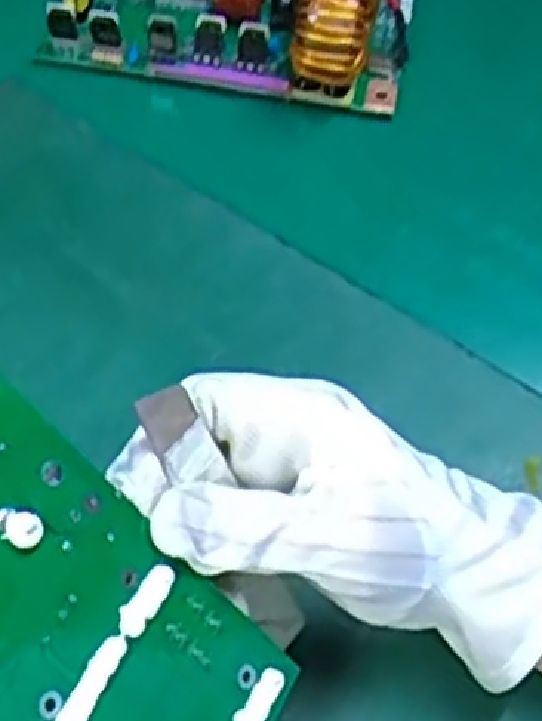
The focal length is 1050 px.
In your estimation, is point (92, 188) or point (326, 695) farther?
point (92, 188)

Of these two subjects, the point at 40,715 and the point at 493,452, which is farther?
the point at 493,452

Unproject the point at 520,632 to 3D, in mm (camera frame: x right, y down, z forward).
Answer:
(76, 83, 326)

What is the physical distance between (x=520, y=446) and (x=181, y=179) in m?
0.21

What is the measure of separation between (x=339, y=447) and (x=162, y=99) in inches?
11.50

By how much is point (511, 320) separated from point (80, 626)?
11.06 inches

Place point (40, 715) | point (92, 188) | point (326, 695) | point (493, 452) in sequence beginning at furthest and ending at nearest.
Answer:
1. point (92, 188)
2. point (493, 452)
3. point (326, 695)
4. point (40, 715)

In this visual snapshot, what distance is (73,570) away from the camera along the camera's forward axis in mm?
275

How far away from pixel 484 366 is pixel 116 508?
0.23 meters

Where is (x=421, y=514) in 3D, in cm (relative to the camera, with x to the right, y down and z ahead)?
(4.4, 4.5, 31.2)

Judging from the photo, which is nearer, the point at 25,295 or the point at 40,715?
the point at 40,715

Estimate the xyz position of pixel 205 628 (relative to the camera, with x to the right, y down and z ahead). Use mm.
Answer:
(-19, 77, 301)

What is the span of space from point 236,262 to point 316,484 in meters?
0.20

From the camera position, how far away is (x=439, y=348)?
0.47 meters

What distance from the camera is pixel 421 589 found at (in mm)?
315

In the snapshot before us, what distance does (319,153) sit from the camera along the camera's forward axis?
53.8 centimetres

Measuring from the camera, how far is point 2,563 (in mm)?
261

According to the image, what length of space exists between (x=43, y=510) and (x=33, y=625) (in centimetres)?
2.9

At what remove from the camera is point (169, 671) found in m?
0.29

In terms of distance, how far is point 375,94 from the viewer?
21.80 inches

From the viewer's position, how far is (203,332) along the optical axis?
47.2 cm

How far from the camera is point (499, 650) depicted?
1.077ft

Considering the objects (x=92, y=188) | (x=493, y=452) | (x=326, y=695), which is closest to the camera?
(x=326, y=695)
